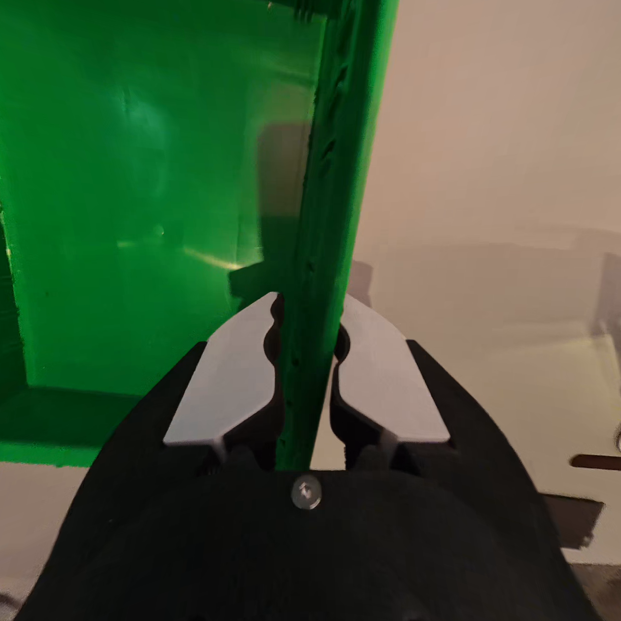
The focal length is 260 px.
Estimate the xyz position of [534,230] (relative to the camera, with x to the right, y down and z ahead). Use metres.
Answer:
(0.178, -0.063, 0.207)

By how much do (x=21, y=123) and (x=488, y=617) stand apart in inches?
10.52

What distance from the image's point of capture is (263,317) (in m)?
0.109

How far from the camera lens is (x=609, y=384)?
271 mm

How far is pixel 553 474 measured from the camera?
0.991 feet

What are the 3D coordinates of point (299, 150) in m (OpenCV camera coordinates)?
(-0.007, -0.101, 0.163)

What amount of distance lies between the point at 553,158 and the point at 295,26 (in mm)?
189

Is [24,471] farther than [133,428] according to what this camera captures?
Yes

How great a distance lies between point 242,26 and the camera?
0.144 m

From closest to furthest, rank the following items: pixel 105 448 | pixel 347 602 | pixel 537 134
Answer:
pixel 347 602 < pixel 105 448 < pixel 537 134

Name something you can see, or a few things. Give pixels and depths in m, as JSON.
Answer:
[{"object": "table", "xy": [487, 134], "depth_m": 0.171}]

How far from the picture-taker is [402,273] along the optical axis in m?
0.194

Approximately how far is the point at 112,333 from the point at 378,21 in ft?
0.724

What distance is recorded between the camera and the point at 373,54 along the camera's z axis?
7.5cm

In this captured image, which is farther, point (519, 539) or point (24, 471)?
point (24, 471)

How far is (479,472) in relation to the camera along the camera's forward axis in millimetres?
57

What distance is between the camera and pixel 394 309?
20.2 cm

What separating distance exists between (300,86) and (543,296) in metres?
0.261
